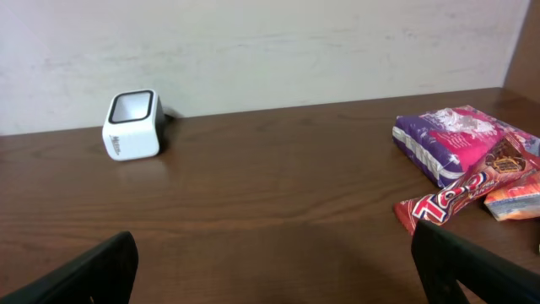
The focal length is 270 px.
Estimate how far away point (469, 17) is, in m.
0.53
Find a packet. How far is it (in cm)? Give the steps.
Location: (507, 163)
Edge pixels: (404, 225), (525, 149)
Span in pixels = sqrt((525 - 404)^2 + (225 - 149)^2) = 143 px
Actual span: about 16.9 cm
Depth = focal length * actual span / span in pixels = 270 * 16.9 / 143 = 31.9 cm
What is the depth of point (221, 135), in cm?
53.4
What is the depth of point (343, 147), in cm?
46.0
